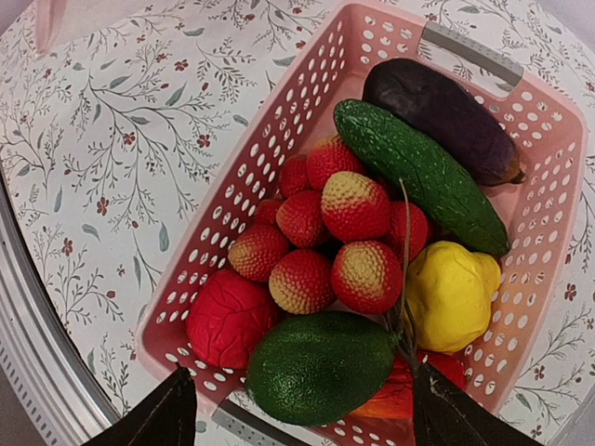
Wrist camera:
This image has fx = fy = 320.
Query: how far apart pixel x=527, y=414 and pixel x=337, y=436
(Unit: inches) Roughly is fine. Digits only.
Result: 7
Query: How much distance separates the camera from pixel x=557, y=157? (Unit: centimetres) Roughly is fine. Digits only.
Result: 19
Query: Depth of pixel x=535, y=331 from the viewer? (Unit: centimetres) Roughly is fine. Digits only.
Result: 14
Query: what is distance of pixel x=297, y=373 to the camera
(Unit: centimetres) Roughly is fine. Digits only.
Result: 14
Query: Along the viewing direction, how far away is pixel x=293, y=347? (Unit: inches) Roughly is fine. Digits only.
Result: 6
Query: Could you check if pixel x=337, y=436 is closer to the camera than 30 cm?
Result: yes
